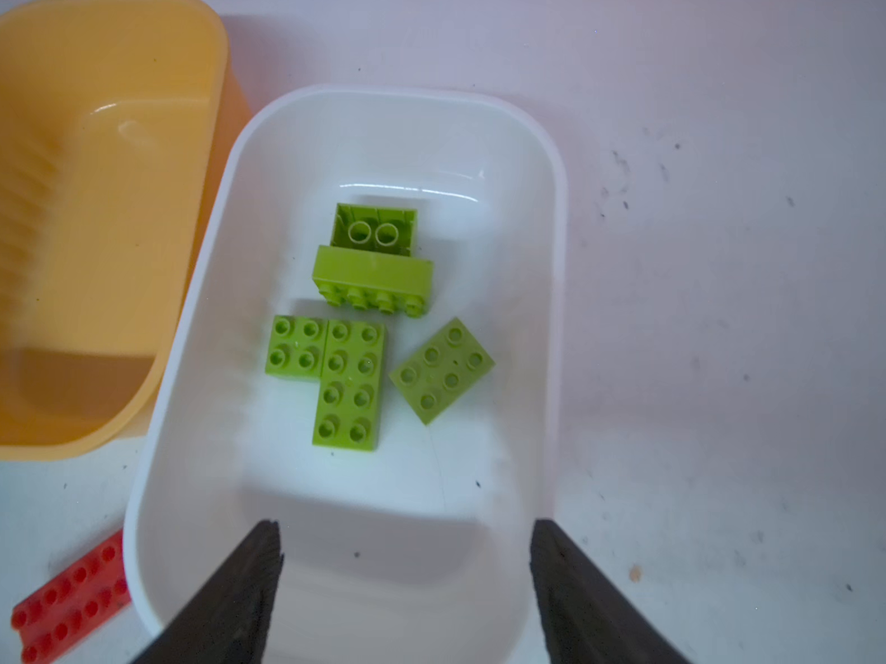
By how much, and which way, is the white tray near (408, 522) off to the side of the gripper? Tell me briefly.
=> From here, 0.006 m right.
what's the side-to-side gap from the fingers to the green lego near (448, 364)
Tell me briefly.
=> That's 0.027 m right.
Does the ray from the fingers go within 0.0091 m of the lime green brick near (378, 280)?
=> no
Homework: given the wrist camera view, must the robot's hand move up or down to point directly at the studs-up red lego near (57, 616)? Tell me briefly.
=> Should be down.
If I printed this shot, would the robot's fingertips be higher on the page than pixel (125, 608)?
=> Yes.
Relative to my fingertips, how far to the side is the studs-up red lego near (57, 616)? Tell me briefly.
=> Should be 0.167 m left.
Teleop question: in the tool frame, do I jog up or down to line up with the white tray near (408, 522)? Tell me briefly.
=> It's down.
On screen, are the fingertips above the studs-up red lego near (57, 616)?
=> Yes.
